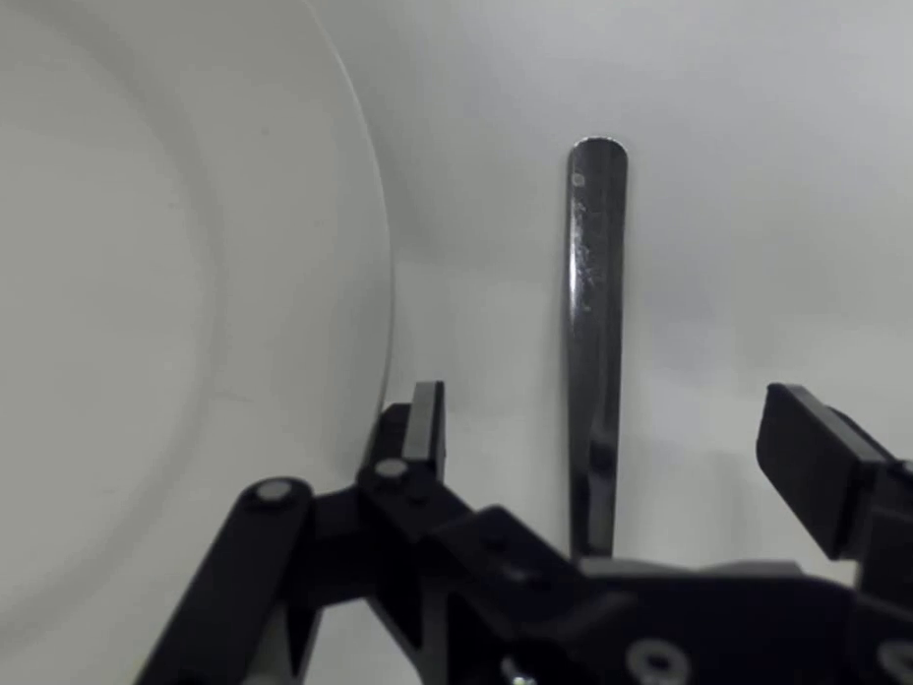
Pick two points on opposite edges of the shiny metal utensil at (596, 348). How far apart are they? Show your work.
Physical size ≈ 1.4 cm
Endpoints: (567, 347), (621, 349)
Apparent size = √((621 - 567)² + (349 - 347)²) = 54 px
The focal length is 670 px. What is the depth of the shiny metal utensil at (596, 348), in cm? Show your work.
Distance from the camera = focal length × physical size / apparent size = 670 × 1.4 / 54 = 17.4 cm
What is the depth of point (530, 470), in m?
0.18
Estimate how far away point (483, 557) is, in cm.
8.9
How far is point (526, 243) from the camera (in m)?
0.18
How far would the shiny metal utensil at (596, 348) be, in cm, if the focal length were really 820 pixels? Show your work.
Distance from the camera = focal length × physical size / apparent size = 820 × 1.4 / 54 = 21.3 cm
